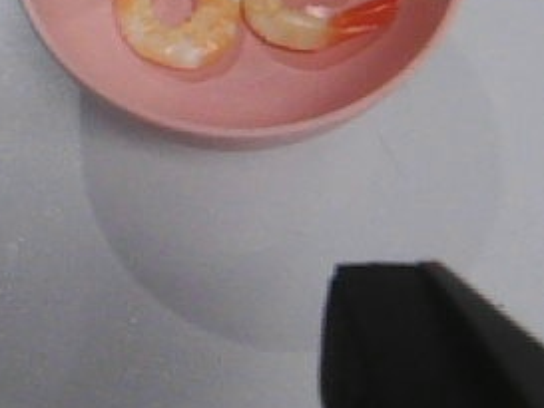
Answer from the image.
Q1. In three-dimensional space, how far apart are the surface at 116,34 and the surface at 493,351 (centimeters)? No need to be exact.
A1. 25 centimeters

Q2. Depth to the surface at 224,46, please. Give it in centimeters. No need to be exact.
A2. 33 centimeters

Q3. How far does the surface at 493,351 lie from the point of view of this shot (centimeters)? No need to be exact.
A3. 10 centimeters

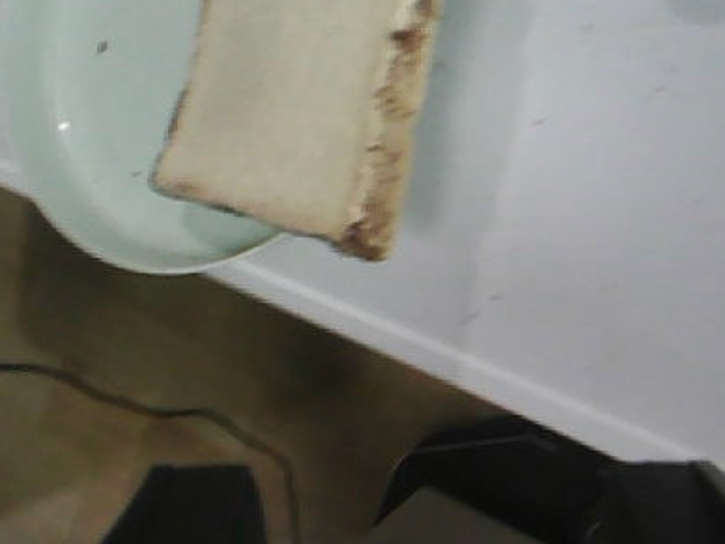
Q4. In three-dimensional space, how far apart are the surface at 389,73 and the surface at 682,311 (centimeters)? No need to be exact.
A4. 10 centimeters

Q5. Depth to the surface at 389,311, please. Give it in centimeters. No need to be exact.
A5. 29 centimeters

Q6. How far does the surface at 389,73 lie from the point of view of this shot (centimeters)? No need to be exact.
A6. 24 centimeters

